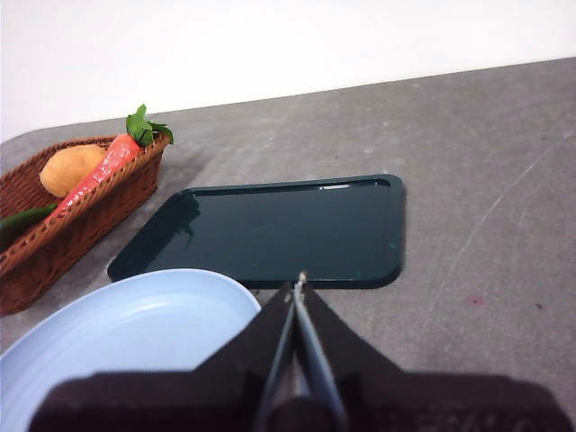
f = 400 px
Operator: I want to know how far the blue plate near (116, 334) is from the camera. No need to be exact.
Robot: 309 millimetres.
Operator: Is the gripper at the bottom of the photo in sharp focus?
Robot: No, the gripper looks blurry, especially along the bottom edge.
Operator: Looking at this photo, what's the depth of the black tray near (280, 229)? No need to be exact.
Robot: 385 millimetres.
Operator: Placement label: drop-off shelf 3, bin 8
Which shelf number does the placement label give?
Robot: Shelf 3
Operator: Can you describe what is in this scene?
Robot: A dark, empty rectangular tray sits on a gray surface, with a pale blue round plate in front of it to the left. At the left edge is a brown woven basket holding a tan rounded item, a long red item with a green leafy top, and something dark green. A blurry gripper reaches in from the bottom, and the background is plain white.
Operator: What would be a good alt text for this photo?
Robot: A gripper over a gray tabletop with a dark tray, a pale blue plate and a wicker basket of produce.
